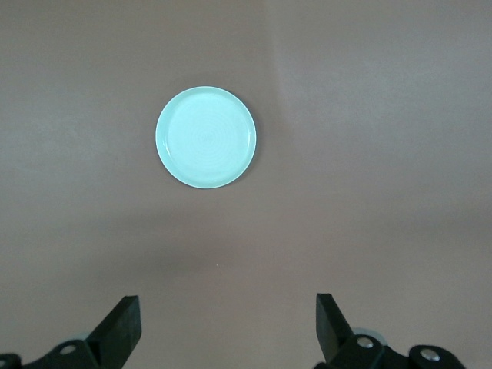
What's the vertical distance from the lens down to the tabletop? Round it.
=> The camera is at 56 centimetres.
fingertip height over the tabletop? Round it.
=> The tips are 41 centimetres up.
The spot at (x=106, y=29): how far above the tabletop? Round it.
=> It's 0 centimetres up.
